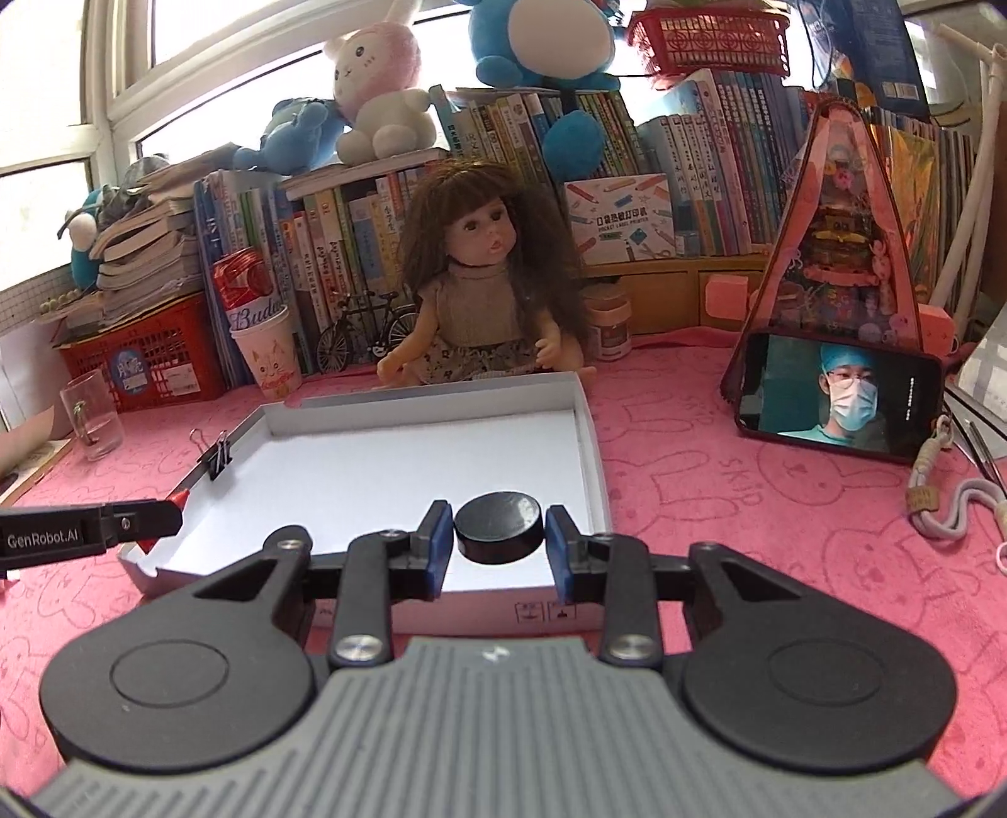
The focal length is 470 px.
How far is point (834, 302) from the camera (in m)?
0.28
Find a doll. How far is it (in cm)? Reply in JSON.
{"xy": [491, 262], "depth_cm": 42.7}
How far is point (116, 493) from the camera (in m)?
0.36
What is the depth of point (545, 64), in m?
0.46
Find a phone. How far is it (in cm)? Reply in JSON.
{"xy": [851, 396], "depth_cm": 26.6}
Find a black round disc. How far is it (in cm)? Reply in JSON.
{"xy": [488, 543], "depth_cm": 13.2}
